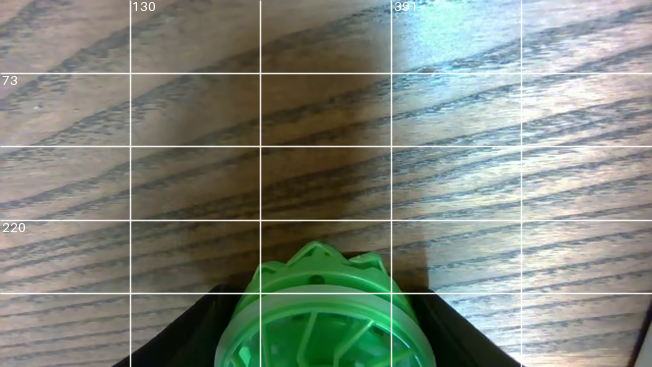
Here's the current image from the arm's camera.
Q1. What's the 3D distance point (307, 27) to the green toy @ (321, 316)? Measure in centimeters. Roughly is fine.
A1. Close to 6 cm.

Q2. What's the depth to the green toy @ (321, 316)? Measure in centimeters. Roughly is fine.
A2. About 7 cm from the camera.

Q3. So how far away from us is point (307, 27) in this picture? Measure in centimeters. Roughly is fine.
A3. Roughly 7 cm.

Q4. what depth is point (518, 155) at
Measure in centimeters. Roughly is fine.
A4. Depth: 8 cm.

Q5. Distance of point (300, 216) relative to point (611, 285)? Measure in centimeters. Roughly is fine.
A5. Looks like 9 cm.

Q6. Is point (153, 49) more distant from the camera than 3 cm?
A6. yes

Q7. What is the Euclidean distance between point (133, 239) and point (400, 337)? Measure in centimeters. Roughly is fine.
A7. Around 8 cm.

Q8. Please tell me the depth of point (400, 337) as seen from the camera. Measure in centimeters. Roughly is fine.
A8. 7 cm.

